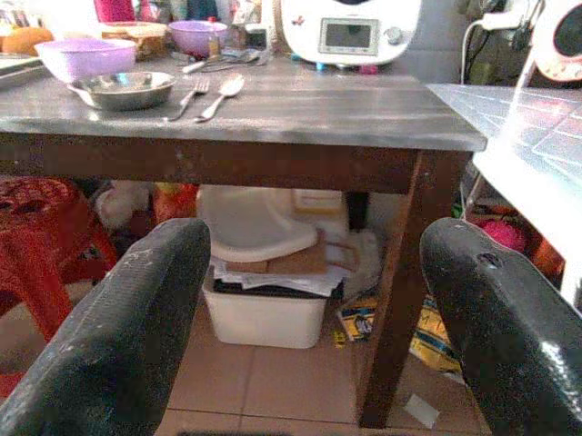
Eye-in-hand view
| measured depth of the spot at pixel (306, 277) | 88.6 centimeters |
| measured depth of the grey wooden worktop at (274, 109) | 50.5 centimeters |
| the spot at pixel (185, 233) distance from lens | 8.5 centimeters |
